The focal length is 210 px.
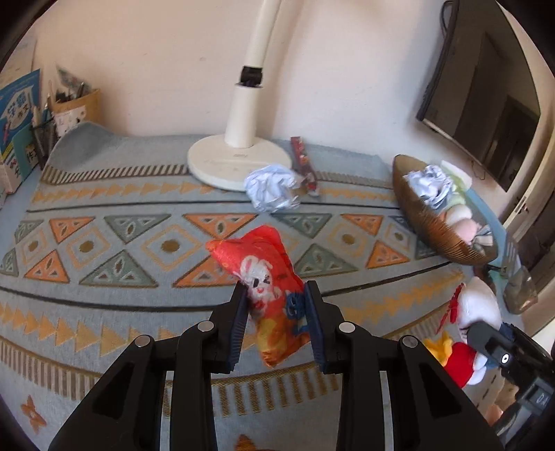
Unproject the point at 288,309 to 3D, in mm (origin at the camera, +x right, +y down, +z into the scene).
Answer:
(6, 38, 99)

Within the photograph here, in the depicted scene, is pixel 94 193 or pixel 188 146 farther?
pixel 188 146

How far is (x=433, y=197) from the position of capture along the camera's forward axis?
0.23 m

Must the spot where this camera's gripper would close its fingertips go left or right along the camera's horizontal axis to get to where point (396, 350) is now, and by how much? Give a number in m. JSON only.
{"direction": "right", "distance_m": 0.046}

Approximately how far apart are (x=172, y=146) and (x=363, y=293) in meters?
0.35

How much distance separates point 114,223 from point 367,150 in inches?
20.14

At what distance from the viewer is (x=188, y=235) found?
0.20 metres

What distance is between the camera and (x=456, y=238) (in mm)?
196

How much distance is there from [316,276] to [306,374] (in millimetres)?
95

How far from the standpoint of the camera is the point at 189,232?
203mm

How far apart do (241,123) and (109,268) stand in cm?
25.7

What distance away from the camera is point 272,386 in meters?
0.12

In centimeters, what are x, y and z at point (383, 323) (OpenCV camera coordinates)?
(10.8, 9.1, 17.9)

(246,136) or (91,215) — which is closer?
(91,215)

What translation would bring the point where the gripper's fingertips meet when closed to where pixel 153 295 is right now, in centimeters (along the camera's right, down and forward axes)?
(-10.0, 1.8, 2.0)

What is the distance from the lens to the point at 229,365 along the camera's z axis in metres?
0.06

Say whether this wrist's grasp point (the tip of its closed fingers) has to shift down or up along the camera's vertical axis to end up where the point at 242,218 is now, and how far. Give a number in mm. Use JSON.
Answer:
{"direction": "up", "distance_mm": 50}

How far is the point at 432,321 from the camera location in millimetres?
187

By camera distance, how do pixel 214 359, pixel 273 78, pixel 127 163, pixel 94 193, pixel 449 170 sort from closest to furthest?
pixel 214 359 → pixel 94 193 → pixel 127 163 → pixel 273 78 → pixel 449 170

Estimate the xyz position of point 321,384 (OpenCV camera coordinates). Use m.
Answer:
(0.036, 0.118, 0.131)

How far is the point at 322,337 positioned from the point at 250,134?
1.005 ft

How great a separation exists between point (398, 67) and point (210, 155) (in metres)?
0.42

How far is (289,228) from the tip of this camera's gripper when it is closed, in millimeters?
117

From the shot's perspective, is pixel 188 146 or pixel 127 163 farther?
pixel 188 146

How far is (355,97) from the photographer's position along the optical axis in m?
0.35

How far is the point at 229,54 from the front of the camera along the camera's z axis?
0.830ft

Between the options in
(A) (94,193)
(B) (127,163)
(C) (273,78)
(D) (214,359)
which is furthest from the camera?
(C) (273,78)
